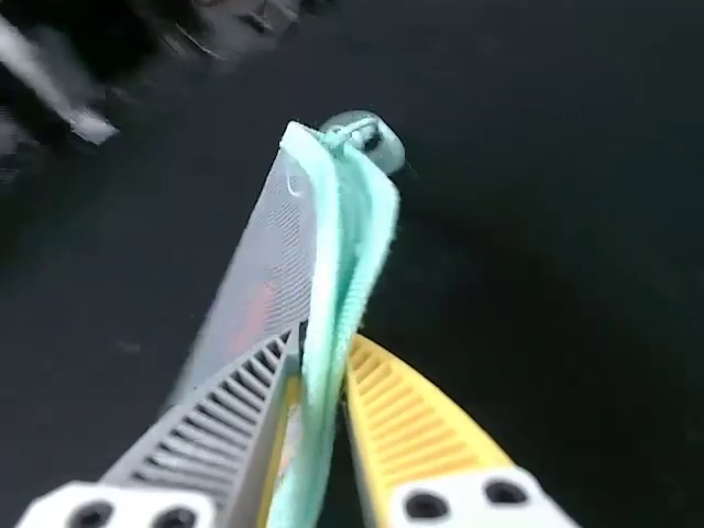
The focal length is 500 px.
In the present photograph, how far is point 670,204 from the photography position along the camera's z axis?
9.05 inches

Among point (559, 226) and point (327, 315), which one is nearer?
point (327, 315)

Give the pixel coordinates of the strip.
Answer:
(341, 253)

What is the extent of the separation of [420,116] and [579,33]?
0.307 feet

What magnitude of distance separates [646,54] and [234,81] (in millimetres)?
219

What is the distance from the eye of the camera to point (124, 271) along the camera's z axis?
26.3 cm

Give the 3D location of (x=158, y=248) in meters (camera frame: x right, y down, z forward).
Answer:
(-0.095, -0.005, 0.264)

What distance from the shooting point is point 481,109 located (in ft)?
0.85

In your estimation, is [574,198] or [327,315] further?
[574,198]

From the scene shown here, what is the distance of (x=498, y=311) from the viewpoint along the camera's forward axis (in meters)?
0.23

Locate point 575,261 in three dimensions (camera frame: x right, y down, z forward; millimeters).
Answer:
(107, 1, 229)

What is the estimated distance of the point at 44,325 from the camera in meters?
0.26

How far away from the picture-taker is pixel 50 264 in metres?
0.27

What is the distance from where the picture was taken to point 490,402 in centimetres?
21.8

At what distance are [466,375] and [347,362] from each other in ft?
0.41

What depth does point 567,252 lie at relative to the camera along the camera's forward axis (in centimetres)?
23.1

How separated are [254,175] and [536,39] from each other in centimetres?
16.6

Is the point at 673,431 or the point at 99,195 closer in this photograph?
the point at 673,431
